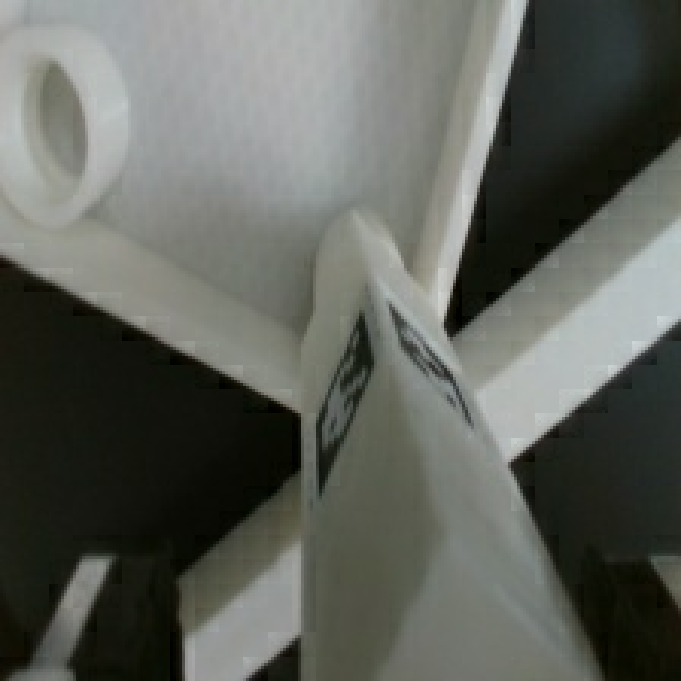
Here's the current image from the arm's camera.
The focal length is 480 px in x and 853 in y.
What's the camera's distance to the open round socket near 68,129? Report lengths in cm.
16.5 cm
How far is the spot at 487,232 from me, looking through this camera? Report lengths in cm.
18.1 cm
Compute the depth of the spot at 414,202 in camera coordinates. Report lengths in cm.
17.6 cm
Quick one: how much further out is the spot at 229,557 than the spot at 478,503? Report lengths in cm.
11.2 cm
